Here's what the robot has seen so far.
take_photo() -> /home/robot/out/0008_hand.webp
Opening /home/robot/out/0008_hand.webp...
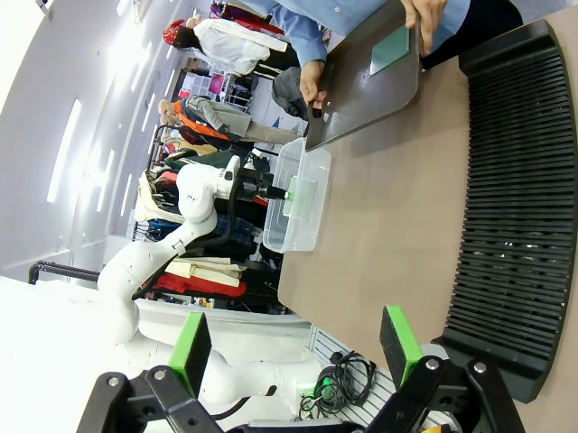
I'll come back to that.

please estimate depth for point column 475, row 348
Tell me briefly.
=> Approximately 14.0 in.
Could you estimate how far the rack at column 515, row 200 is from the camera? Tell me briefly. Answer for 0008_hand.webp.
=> The rack at column 515, row 200 sits about 13.7 in away.
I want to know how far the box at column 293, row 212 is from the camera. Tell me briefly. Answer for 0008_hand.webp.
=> 33.2 in.
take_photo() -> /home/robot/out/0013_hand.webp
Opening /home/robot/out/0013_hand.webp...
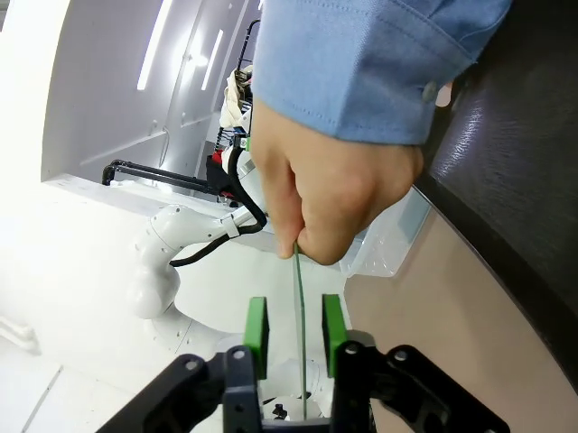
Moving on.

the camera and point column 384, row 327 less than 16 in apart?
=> No
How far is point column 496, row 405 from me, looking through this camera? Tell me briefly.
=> It's roughly 10.4 in from the lens.
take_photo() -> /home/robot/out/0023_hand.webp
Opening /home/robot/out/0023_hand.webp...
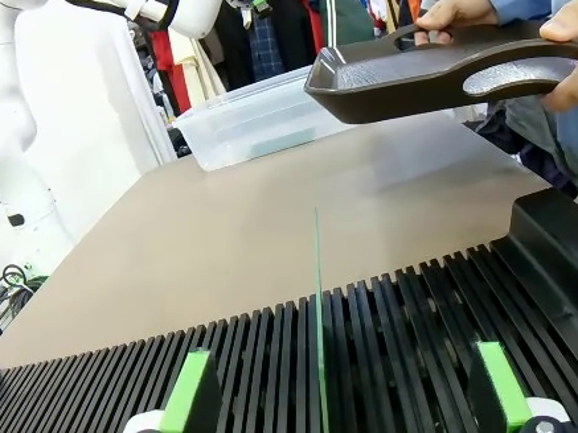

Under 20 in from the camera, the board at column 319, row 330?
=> Yes
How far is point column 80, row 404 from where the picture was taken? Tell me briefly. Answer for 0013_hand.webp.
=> 86.7 in, roughly.
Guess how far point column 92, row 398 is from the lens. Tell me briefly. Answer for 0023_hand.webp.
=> Point column 92, row 398 sits about 10.6 in away.
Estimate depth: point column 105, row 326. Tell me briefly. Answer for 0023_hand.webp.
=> Roughly 15.8 in from the viewpoint.
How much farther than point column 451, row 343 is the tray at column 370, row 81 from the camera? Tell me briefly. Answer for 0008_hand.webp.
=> Close to 7.7 in.
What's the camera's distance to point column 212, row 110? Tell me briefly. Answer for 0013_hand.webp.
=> About 241.4 in from the camera.
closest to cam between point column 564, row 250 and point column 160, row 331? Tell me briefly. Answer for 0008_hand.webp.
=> The closer one is point column 564, row 250.
